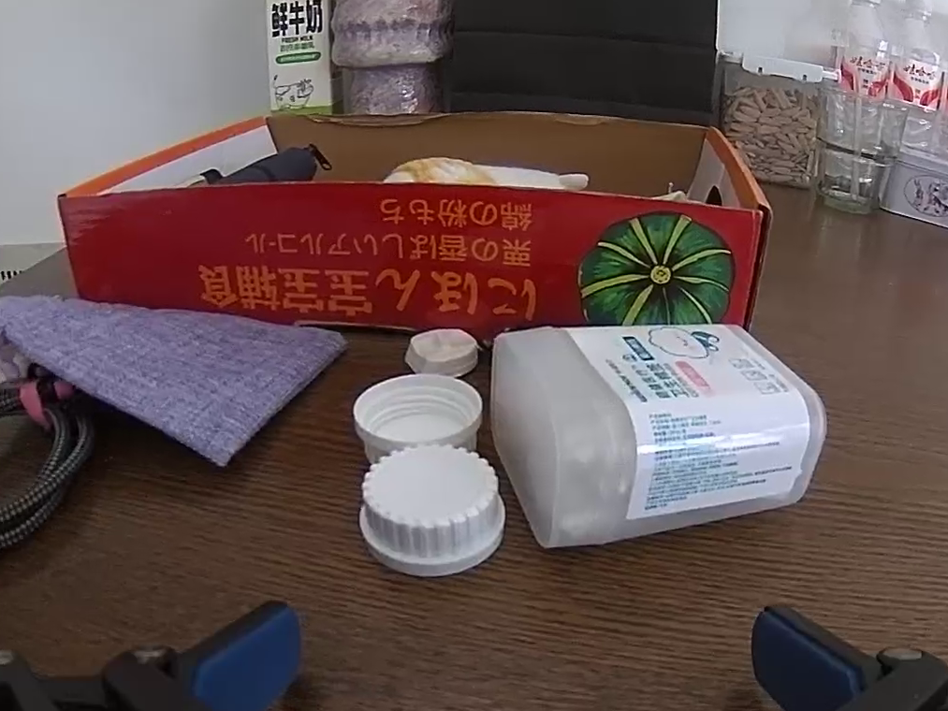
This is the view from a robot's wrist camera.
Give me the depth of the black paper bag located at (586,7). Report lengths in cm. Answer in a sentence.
In this image, the depth of the black paper bag located at (586,7) is roughly 55.6 cm.

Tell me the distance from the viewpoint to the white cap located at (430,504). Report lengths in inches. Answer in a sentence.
Measured from the camera, the white cap located at (430,504) is 7.2 in away.

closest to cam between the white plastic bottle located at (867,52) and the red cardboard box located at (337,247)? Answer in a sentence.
In the depth comparison of the white plastic bottle located at (867,52) and the red cardboard box located at (337,247), the closer one is the red cardboard box.

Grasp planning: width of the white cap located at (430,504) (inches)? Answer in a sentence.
A gripper closing on the white cap located at (430,504) needs an opening of about 1.5 in.

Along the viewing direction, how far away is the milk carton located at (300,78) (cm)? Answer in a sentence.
Along the camera's viewing axis, the milk carton located at (300,78) is 65.7 cm out.

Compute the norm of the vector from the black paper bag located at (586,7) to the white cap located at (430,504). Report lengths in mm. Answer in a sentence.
The white cap located at (430,504) lies at a distance from the black paper bag located at (586,7) of about 570 mm.

